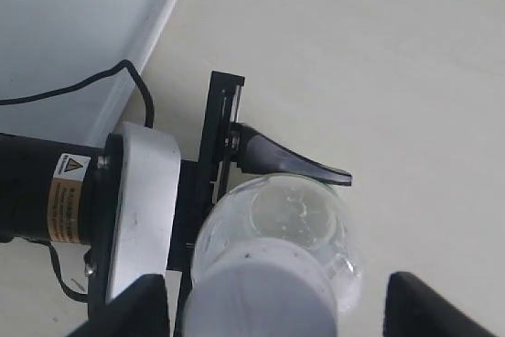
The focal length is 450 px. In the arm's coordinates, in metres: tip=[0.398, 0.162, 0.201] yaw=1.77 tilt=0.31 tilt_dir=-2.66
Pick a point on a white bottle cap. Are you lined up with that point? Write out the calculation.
White bottle cap: pixel (261, 320)
Where the gripper would land: (279, 307)
Gap right in the image ≈ -0.004 m
Gap up in the image ≈ 0.001 m
Image right, in the arm's axes = (cos(yaw), sin(yaw)) = (cos(1.77), sin(1.77)) = (-0.198, 0.980)
Image up, in the arm's axes = (-sin(yaw), cos(yaw)) = (-0.980, -0.198)
Move = gap right × image right + gap up × image up = -0.004 × (-0.198, 0.980) + 0.001 × (-0.980, -0.198) = (0.000, -0.004) m
Target = tip + move = (0.398, 0.162) + (0.000, -0.004) = (0.398, 0.158) m
Distance to move = √(0.000² + (-0.004)²) = 0.004 m
Lined up (within 0.02 m)? 0.004 < 0.02, so yes
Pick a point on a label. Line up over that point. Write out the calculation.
Label: pixel (66, 184)
Where the gripper would land: (279, 307)
Gap right in the image ≈ -0.118 m
Gap up in the image ≈ 0.021 m
Image right, in the arm's axes = (cos(yaw), sin(yaw)) = (cos(1.77), sin(1.77)) = (-0.198, 0.980)
Image up, in the arm's axes = (-sin(yaw), cos(yaw)) = (-0.980, -0.198)
Move = gap right × image right + gap up × image up = -0.118 × (-0.198, 0.980) + 0.021 × (-0.980, -0.198) = (0.003, -0.120) m
Target = tip + move = (0.398, 0.162) + (0.003, -0.120) = (0.401, 0.042) m
Distance to move = √(0.003² + (-0.120)²) = 0.120 m
Lined up before moving (within 0.02 m)? 0.120 ≥ 0.02, so no
